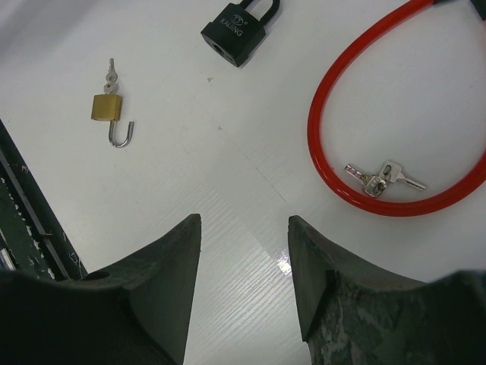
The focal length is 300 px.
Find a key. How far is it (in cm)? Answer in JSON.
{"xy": [390, 172], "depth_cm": 27.0}
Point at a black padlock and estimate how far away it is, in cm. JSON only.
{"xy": [235, 33], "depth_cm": 31.0}
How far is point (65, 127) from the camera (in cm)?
39.7
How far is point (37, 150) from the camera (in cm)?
40.8
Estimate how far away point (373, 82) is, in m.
0.288
